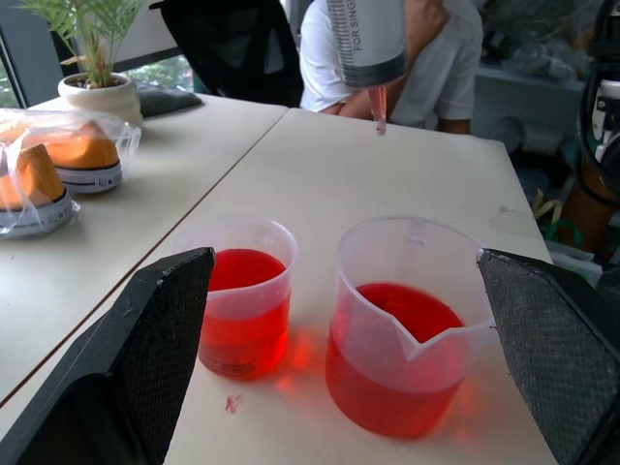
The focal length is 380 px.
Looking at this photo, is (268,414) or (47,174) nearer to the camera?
(268,414)

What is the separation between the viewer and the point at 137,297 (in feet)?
0.228

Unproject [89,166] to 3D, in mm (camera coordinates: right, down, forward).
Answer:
(-233, -72, 400)

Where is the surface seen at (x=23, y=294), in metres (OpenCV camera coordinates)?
(-0.224, 0.047, 0.295)

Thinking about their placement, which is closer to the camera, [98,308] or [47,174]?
[98,308]

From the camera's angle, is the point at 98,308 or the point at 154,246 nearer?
the point at 98,308

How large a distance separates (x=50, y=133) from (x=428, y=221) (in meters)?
0.350

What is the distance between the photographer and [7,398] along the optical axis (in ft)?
0.737

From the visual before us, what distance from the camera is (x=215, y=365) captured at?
9.53 inches

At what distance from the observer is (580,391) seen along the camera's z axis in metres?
0.063

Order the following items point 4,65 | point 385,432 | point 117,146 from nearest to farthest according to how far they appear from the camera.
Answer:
1. point 385,432
2. point 117,146
3. point 4,65

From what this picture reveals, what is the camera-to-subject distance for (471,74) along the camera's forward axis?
93.7cm

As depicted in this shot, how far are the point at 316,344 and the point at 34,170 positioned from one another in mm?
292

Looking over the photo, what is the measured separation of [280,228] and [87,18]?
40.9 centimetres

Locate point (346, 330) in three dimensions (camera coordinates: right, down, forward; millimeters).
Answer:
(20, 52, 206)

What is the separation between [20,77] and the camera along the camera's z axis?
39.20 inches

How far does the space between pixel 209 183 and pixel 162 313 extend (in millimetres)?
416

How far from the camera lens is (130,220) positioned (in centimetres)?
39.1

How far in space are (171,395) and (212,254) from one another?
0.134ft

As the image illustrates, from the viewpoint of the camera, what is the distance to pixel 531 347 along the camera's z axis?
0.078 meters

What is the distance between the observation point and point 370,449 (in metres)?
0.215

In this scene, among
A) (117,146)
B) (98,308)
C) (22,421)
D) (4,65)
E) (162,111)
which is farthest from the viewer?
(4,65)

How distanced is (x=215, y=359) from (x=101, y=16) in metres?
0.451
